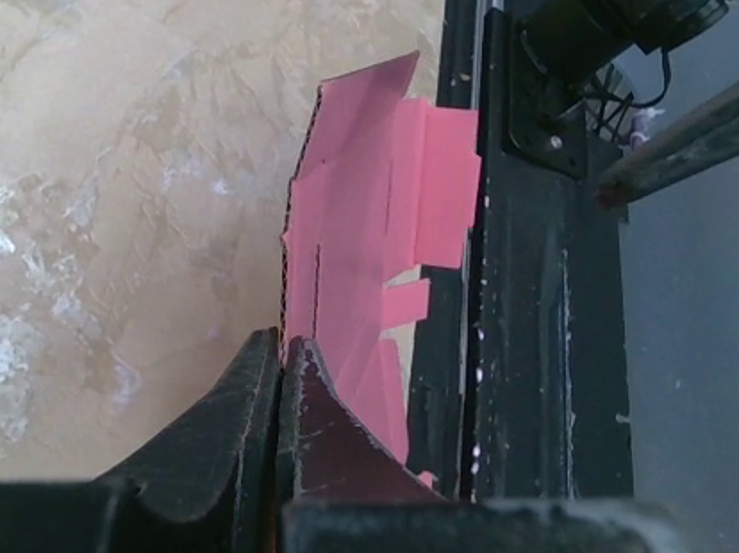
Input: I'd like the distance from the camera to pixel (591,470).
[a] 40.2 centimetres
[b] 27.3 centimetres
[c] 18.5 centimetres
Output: [a]
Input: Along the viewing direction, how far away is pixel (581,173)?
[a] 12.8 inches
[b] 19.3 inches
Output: [b]
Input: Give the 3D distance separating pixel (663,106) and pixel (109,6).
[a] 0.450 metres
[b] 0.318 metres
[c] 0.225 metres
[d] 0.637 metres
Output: [a]
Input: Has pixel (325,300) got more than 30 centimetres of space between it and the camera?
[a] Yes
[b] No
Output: [b]
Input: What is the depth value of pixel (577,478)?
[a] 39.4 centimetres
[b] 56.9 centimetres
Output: [a]
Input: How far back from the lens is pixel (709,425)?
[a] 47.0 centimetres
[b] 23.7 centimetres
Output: [a]
